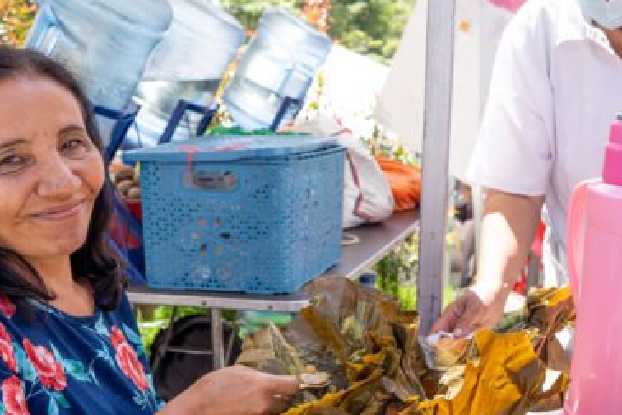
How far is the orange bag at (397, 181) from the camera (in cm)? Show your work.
Edges: (392, 159), (409, 211)
Physical size ≈ 26.7 cm
Apparent size = √((409 - 392)² + (211 - 159)²) = 55 px
Focal length ≈ 880 px
Distance = focal length × physical size / apparent size = 880 × 26.7 / 55 = 427.2 cm
